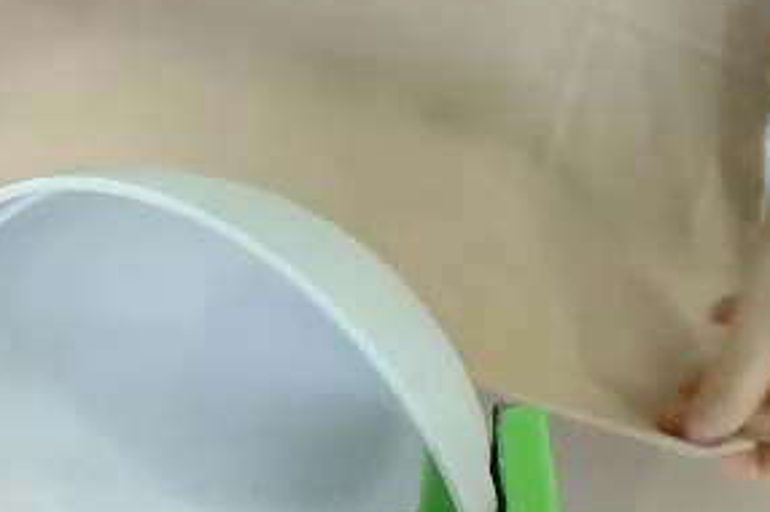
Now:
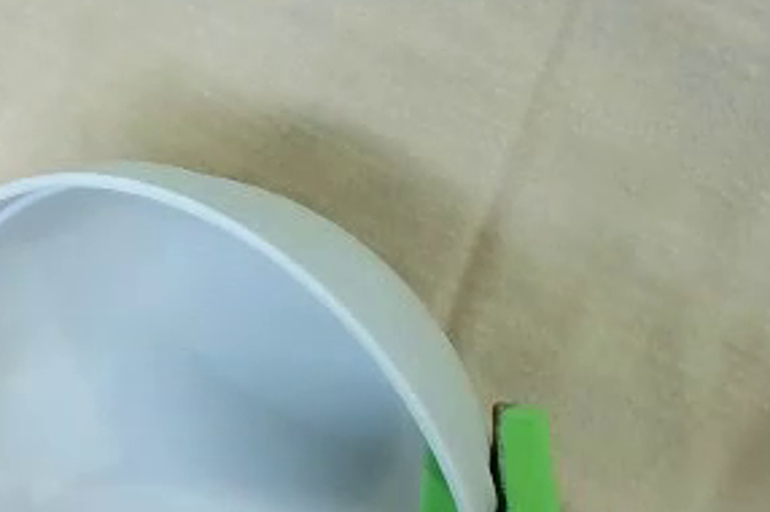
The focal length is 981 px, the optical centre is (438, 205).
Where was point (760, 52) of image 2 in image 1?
out of view
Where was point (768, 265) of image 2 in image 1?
out of view
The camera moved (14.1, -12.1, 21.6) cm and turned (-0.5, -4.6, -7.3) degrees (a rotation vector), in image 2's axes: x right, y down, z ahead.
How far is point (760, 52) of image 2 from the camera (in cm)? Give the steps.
In image 1: out of view, so can't triangulate
Depth by eye ≈ 15.5 cm
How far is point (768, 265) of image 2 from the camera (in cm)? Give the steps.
In image 1: out of view, so can't triangulate
Depth by eye ≈ 15.8 cm
